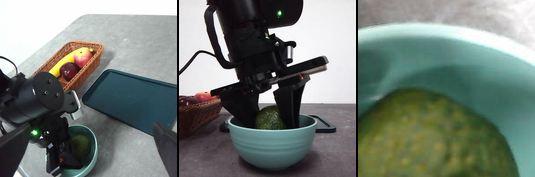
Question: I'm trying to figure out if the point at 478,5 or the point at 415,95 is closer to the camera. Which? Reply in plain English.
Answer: Of the point at 478,5 and the point at 415,95, the camera is closer to the point at 415,95.

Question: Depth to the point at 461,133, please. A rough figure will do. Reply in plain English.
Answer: The range from the camera to the point at 461,133 is 8cm.

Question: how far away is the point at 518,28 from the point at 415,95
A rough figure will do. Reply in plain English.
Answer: The straight-line distance between the point at 415,95 and the point at 518,28 is 8cm.

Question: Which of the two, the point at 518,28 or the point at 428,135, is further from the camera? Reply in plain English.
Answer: Looking at the point at 518,28 and the point at 428,135, the one further back is the point at 518,28.

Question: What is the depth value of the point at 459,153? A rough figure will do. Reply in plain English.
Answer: The point at 459,153 has a depth from the camera of 7cm.

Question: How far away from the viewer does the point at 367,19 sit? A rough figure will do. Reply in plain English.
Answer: The point at 367,19 sits 14cm from the camera.

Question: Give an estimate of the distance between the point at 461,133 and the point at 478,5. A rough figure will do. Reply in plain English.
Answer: The actual distance between the point at 461,133 and the point at 478,5 is close to 8cm.

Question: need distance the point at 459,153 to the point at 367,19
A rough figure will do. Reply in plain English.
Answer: The point at 367,19 lies at a distance from the point at 459,153 of about 8cm.

